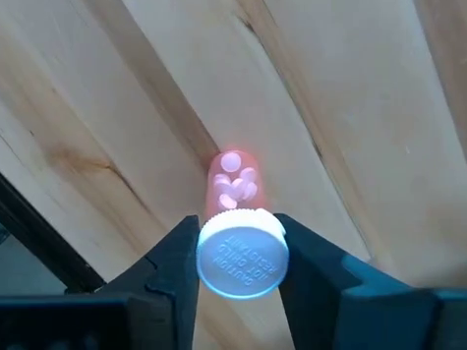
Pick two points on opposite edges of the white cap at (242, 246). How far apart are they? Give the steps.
Actual size ~ 2.5 cm
Edge pixels: (241, 209), (244, 298)
Apparent size = sqrt((244 - 241)**2 + (298 - 209)**2) = 89 px
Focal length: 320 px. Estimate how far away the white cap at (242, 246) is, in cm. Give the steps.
Depth = focal length * actual size / apparent size = 320 * 2.5 / 89 = 9.0 cm
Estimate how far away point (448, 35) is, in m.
0.119
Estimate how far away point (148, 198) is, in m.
0.154
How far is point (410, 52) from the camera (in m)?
0.122
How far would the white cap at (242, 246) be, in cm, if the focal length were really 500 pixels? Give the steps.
Depth = focal length * actual size / apparent size = 500 * 2.5 / 89 = 14.0 cm
